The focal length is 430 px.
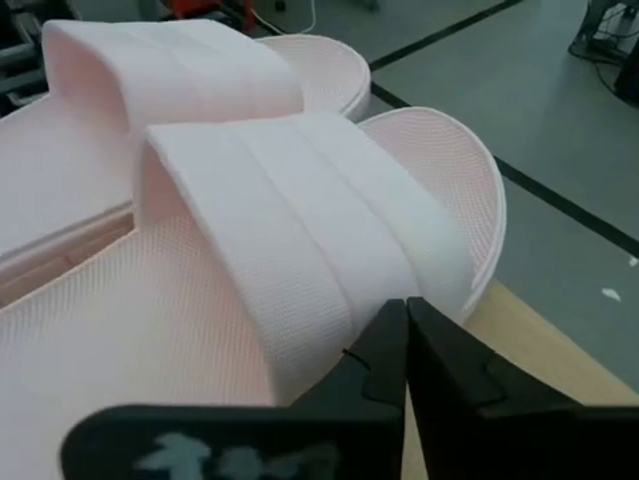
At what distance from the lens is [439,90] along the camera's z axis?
199.9 cm

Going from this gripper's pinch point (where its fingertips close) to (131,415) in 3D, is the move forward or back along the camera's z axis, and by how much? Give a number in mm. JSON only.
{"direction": "back", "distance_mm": 71}

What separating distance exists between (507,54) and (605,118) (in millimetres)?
641

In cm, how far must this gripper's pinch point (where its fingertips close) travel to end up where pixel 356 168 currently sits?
5.1

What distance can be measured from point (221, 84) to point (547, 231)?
1.516m

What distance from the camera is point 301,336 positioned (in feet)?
0.331

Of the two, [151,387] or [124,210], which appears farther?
[124,210]

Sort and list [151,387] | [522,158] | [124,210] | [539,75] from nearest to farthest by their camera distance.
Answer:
1. [151,387]
2. [124,210]
3. [522,158]
4. [539,75]

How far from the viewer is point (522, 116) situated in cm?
184.0

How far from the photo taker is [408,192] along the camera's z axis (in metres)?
0.133

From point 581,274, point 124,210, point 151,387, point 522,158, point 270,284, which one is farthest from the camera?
point 522,158

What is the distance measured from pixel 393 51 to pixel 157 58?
2.312 metres

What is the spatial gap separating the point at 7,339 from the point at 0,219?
47mm

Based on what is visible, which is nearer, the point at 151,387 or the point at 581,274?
the point at 151,387

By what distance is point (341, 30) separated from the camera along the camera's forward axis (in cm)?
240.3

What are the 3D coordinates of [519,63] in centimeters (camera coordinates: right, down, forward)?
(102.9, -90.6, 211.1)

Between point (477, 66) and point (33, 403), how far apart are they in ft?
7.748

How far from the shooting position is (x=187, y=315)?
144 millimetres

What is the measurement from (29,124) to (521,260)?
1.418 meters

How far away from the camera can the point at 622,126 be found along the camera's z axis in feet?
5.746

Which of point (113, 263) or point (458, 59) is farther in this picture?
point (458, 59)

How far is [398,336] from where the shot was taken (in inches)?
3.13

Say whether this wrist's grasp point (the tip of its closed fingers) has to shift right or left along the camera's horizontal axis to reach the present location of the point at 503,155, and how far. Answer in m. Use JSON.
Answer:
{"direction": "right", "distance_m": 0.731}

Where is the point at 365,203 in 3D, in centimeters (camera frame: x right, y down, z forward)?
(1.4, -1.1, 12.6)

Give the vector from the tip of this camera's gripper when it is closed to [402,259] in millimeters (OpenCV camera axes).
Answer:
(2, -14, 9)

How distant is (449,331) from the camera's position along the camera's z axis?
80 mm

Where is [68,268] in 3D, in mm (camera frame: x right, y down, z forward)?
(-92, 11, 168)
